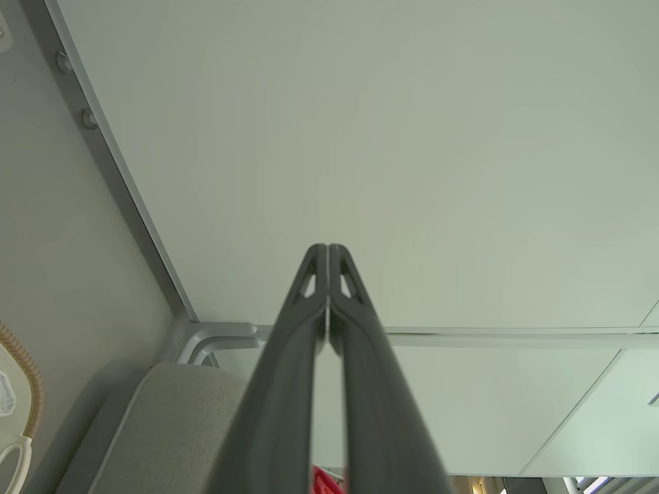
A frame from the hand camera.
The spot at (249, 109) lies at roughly 53.9cm from the camera.
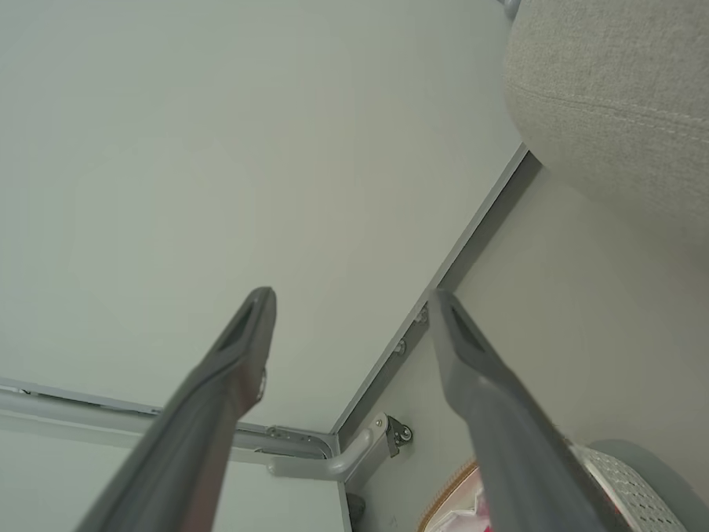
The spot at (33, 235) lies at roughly 58.7cm from the camera.
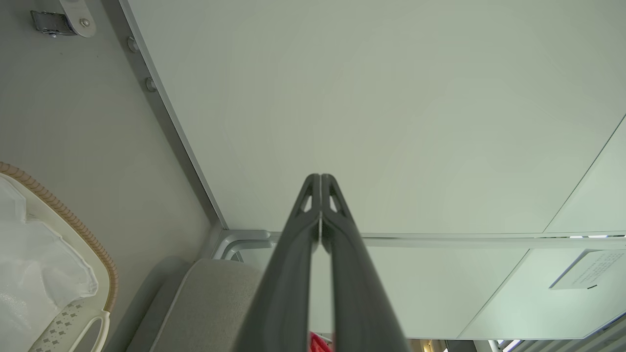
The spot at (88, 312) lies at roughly 34.2cm from the camera.
